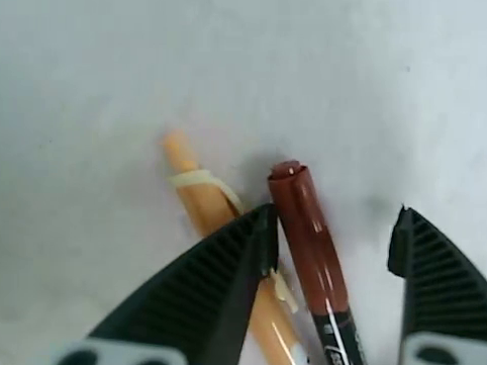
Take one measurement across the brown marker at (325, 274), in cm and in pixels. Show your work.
Physical size ≈ 1.2 cm
Edges: (300, 283), (341, 270)
Size in the image = √((341 - 300)² + (283 - 270)²) = 43 px
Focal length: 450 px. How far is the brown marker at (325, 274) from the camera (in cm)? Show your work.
Distance from the camera = focal length × physical size / size in the image = 450 × 1.2 / 43 = 12.6 cm
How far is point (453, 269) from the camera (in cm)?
9.6
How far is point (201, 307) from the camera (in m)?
0.095
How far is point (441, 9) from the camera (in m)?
0.137
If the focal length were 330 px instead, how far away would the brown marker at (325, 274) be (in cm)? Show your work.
Distance from the camera = focal length × physical size / size in the image = 330 × 1.2 / 43 = 9.2 cm
